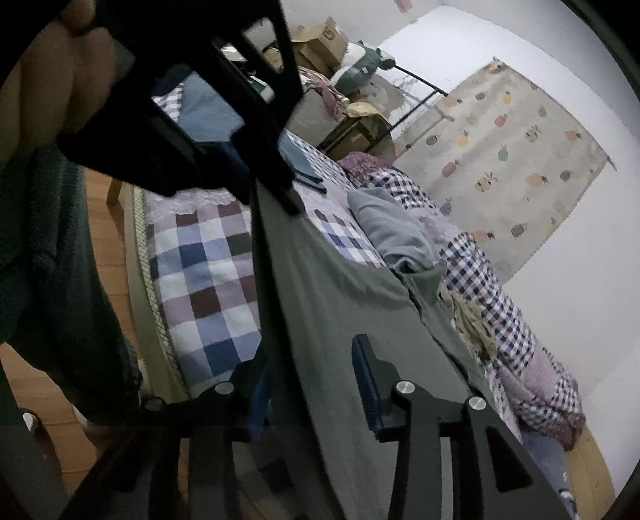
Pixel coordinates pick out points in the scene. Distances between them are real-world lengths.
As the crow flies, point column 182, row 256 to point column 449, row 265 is 96.4cm.
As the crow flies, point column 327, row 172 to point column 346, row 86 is 97.7cm.
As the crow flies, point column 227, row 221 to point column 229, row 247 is 3.3cm.
